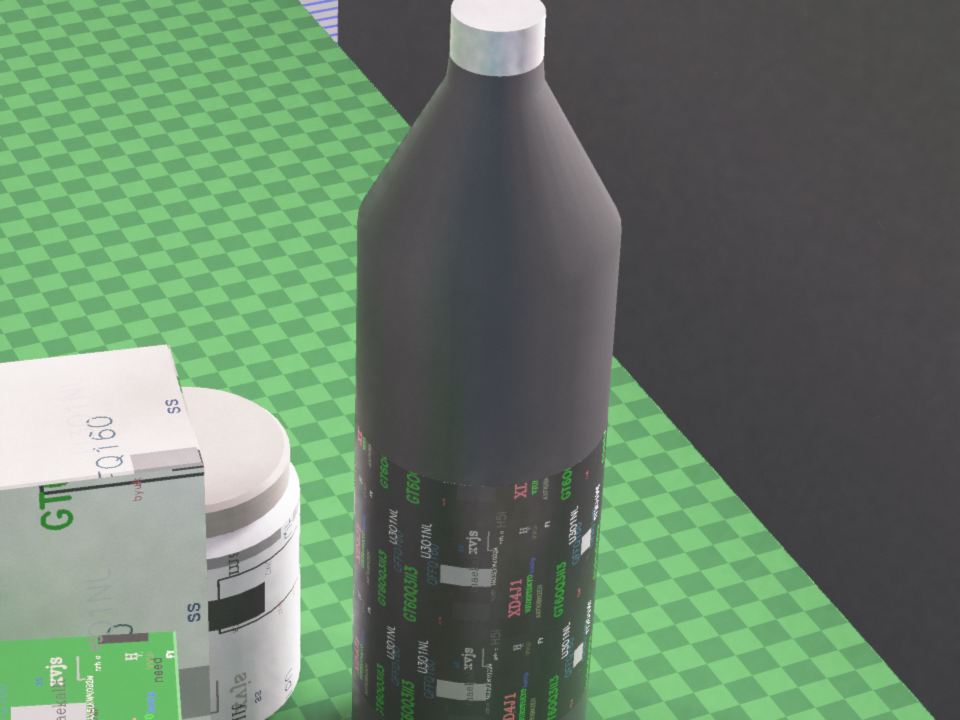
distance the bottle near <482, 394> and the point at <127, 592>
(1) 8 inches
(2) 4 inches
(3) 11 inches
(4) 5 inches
4

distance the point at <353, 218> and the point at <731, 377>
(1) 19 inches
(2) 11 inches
2

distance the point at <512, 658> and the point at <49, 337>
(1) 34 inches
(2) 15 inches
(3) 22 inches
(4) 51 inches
2

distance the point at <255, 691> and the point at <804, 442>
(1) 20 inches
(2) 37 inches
1

